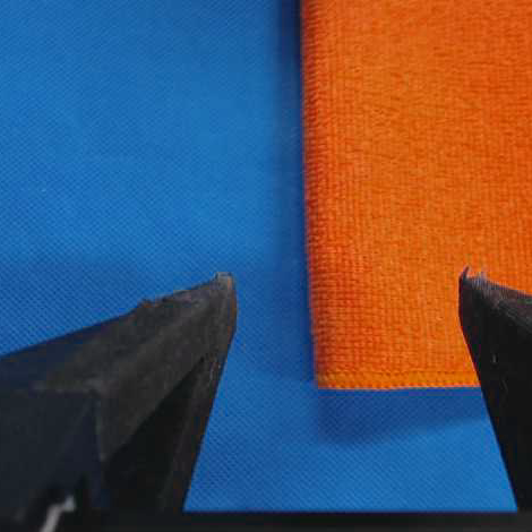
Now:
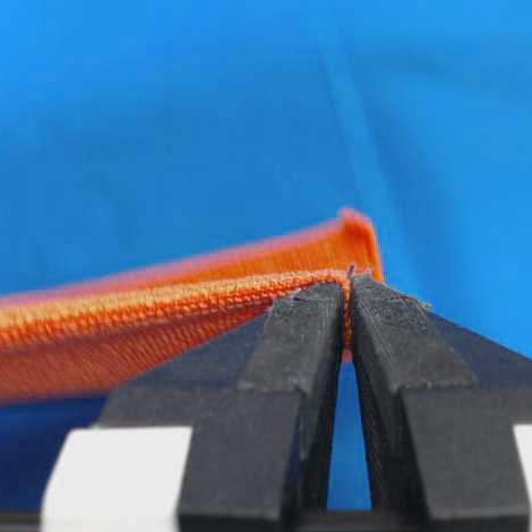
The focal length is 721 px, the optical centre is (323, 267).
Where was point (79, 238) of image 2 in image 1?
out of view
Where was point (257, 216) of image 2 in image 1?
out of view
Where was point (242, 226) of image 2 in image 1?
out of view
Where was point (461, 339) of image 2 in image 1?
on the gripper
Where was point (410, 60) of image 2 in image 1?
out of view
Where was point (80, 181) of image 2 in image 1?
out of view
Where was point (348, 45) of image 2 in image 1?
out of view
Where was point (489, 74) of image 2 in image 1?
out of view
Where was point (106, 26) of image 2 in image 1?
out of view
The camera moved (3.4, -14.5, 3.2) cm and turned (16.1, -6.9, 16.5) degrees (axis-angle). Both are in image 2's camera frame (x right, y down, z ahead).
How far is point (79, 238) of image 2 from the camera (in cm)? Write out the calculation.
Match in image 1: out of view, so can't triangulate
Depth by eye ~ 28.4 cm
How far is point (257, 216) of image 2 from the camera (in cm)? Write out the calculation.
Match in image 1: out of view, so can't triangulate
Depth by eye ~ 27.6 cm
